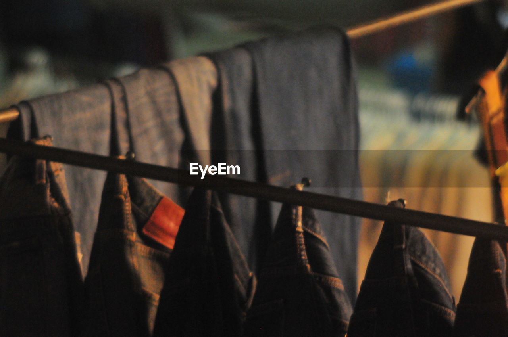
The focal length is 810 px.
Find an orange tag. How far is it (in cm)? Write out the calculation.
Pixel: (164, 222)
Edge pixels: (159, 242), (171, 200)
Size in pixels = sqrt((171 - 159)**2 + (242 - 200)**2) = 44 px
Real size ~ 7.5 cm
Distance = focal length * real size / size in pixels = 810 * 7.5 / 44 = 138.1 cm
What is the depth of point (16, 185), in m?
1.288
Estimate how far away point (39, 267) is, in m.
1.247
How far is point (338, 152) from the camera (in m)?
1.689
